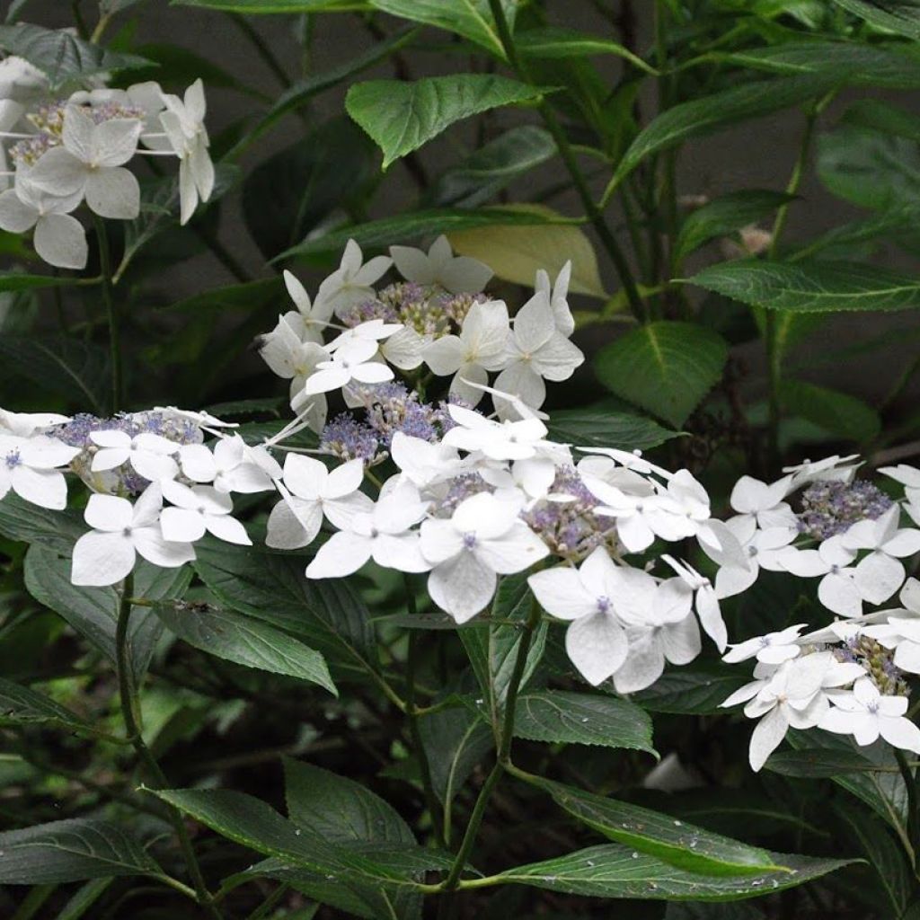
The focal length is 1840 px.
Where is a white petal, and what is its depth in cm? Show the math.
Position in the image: (597, 646)
Edge pixels: (596, 608), (597, 685)
Span in the image = √((597 - 596)² + (685 - 608)²) = 77 px
Physical span ≈ 2.2 cm
Depth = focal length · physical span / span in the image = 1840 · 2.2 / 77 = 52.6 cm
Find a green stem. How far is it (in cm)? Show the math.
Position in the image: (499, 756)
Edge pixels: (450, 890), (535, 601)
Span in the image = √((535 - 450)² + (890 - 601)²) = 301 px
Physical span ≈ 9.3 cm
Depth = focal length · physical span / span in the image = 1840 · 9.3 / 301 = 56.9 cm
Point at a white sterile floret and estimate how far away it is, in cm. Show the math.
Position in the image: (190, 147)
Edge pixels: (186, 90), (190, 217)
Span in the image = √((190 - 186)² + (217 - 90)²) = 127 px
Physical span ≈ 5.1 cm
Depth = focal length · physical span / span in the image = 1840 · 5.1 / 127 = 73.9 cm
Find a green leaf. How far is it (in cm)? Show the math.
Position in the image: (658, 877)
Edge pixels: (498, 877), (848, 863)
Span in the image = √((848 - 498)² + (877 - 863)²) = 350 px
Physical span ≈ 10.8 cm
Depth = focal length · physical span / span in the image = 1840 · 10.8 / 350 = 56.8 cm
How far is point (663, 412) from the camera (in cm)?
73.0
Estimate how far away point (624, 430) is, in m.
0.697
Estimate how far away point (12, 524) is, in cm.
59.5
